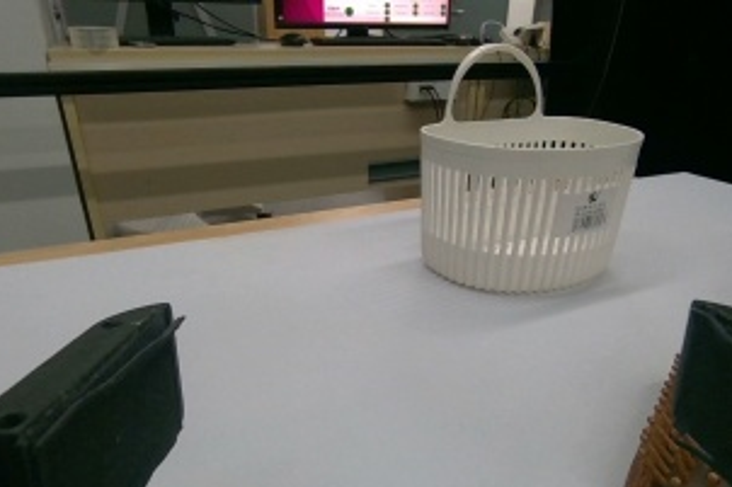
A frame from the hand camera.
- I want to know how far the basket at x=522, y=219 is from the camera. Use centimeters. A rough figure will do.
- ~34 cm
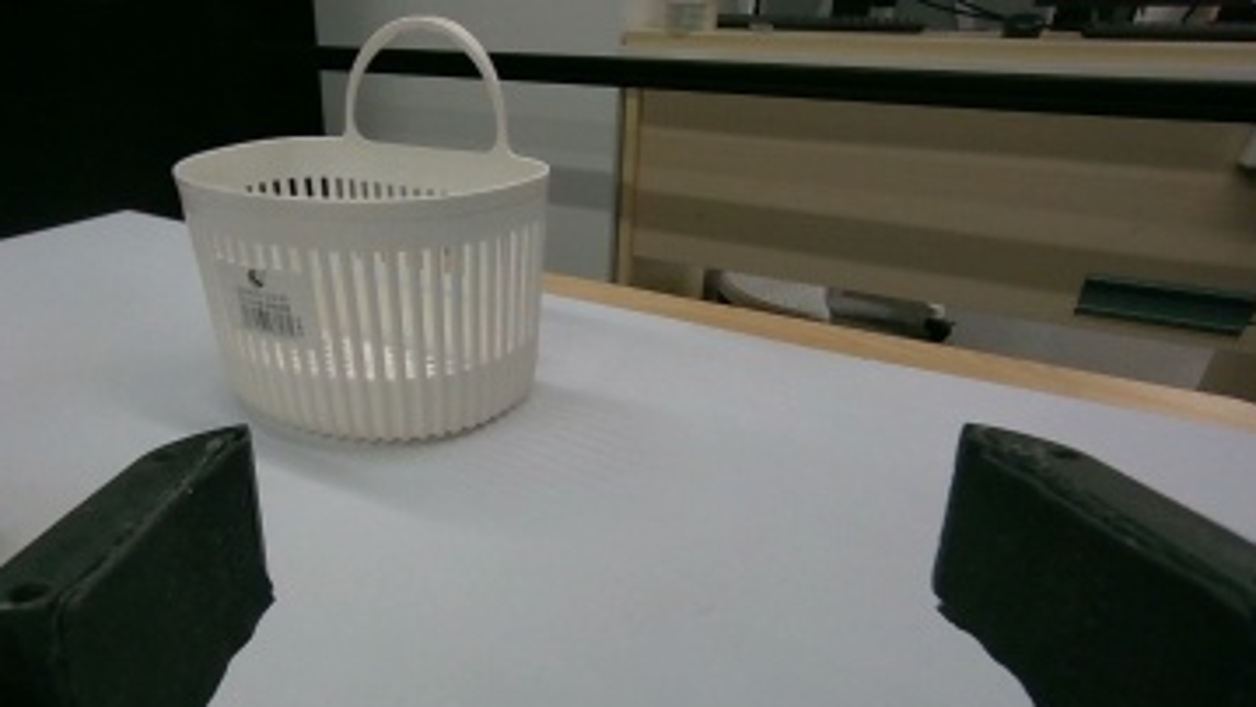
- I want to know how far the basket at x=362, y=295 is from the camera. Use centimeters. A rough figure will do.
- ~28 cm
